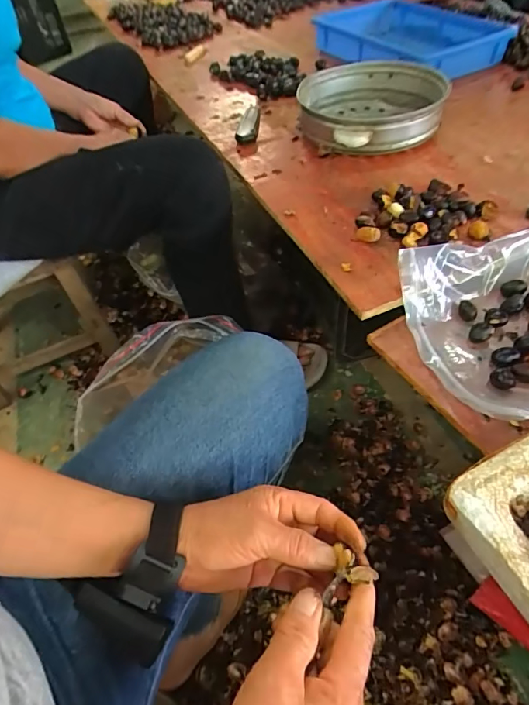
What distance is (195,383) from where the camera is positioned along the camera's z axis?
0.406 metres

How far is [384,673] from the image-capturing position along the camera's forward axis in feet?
1.810

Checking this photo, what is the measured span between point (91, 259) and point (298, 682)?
1185mm

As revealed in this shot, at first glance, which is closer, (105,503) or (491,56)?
(105,503)

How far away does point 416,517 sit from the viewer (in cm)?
72.3

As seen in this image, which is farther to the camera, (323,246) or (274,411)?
(323,246)

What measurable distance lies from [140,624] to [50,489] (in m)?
0.117

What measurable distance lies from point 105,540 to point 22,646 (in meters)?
0.075

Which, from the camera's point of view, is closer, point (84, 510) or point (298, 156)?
point (84, 510)

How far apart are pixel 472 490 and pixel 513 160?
1.828 feet

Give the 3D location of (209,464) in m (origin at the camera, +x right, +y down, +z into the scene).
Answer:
(-0.047, 0.097, 0.382)

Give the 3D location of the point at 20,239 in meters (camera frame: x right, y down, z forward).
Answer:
(-0.375, -0.174, 0.681)

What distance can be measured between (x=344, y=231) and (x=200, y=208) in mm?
192

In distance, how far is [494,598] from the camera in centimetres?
62.3

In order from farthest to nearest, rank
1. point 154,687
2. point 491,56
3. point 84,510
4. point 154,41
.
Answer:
point 154,41, point 491,56, point 154,687, point 84,510

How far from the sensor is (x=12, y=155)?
0.591m

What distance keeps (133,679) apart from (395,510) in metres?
0.497

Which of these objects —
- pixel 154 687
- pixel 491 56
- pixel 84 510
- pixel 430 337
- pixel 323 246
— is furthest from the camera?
pixel 491 56

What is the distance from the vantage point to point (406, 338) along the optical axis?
497 mm

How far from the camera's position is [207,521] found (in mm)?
312

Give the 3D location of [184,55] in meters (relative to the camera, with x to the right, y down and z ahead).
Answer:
(-0.194, -0.726, 1.082)

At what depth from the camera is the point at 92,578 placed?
32.5 centimetres

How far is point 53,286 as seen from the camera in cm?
115.5
